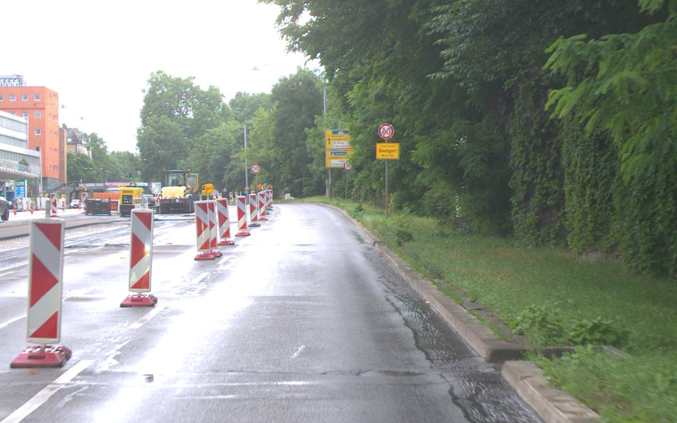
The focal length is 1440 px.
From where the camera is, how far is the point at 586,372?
10229mm

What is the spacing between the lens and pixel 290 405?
10.3 m

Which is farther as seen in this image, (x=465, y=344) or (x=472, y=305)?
(x=472, y=305)

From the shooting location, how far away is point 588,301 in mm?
17212

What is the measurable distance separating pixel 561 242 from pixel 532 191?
1.55 meters

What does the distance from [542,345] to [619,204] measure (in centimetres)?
1358

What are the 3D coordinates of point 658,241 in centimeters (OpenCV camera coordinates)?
(477, 44, 2146)

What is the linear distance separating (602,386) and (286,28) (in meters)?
26.1

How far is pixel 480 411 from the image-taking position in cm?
991

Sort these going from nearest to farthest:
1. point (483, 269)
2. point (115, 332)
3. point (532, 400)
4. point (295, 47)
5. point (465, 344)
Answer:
point (532, 400) → point (465, 344) → point (115, 332) → point (483, 269) → point (295, 47)

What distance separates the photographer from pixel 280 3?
36.7 meters

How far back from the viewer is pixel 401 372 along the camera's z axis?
12244mm

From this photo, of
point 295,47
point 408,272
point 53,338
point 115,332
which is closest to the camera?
point 53,338

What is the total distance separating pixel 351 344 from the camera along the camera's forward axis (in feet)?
46.2

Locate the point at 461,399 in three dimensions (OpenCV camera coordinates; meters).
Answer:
(0.90, 1.36, 10.50)

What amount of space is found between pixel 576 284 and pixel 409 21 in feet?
56.5

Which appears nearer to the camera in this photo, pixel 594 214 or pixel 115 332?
pixel 115 332

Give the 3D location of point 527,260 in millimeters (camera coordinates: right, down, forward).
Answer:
(3400, 872, 25847)

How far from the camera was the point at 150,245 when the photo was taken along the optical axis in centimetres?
1896

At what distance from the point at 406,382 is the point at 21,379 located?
10.2ft

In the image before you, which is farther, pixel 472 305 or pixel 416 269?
pixel 416 269

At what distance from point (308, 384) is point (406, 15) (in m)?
23.3

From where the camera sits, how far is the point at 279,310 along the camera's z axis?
17829 millimetres
